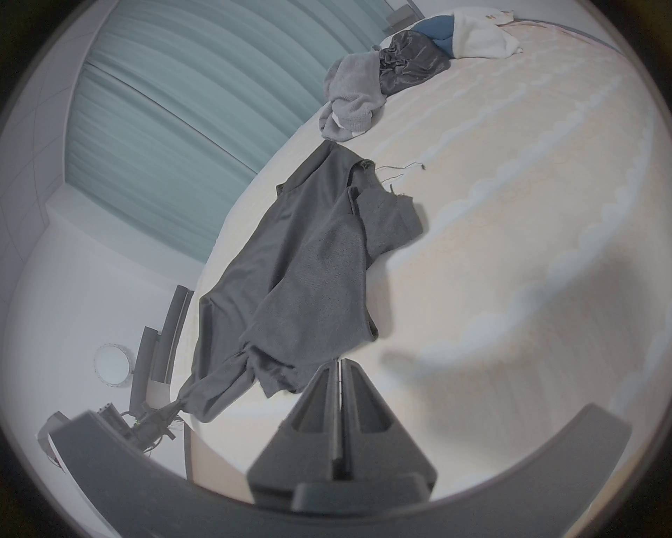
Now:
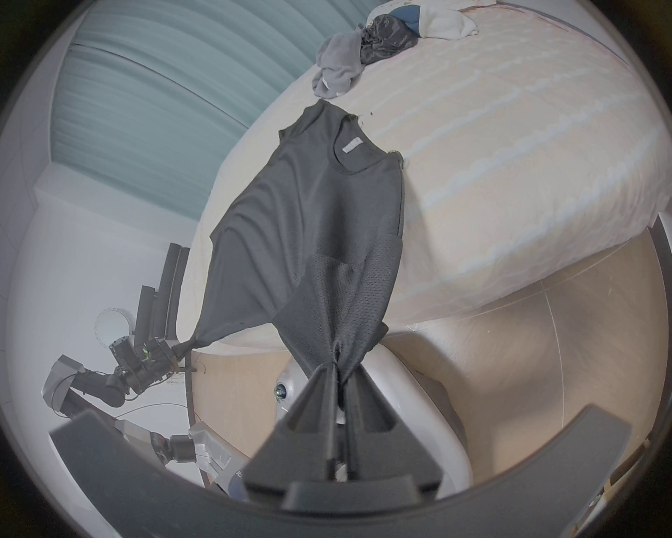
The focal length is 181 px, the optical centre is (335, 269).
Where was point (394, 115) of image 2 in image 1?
[473, 169]
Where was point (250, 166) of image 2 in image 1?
[246, 225]
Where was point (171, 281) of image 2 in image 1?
[175, 326]
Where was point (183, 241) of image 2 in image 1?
[190, 284]
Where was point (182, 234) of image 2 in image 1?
[189, 277]
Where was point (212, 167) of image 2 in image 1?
[221, 212]
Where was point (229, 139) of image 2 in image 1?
[237, 184]
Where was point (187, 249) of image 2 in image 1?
[193, 292]
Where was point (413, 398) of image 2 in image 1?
out of view
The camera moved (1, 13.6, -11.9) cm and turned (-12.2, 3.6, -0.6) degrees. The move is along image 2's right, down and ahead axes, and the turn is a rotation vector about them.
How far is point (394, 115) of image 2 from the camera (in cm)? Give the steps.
In image 1: (473, 169)
Lens distortion: too large to triangulate
Estimated depth ≈ 21.3 cm
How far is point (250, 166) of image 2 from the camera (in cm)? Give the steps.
In image 1: (246, 225)
Lens distortion: too large to triangulate
Estimated depth ≈ 56.7 cm
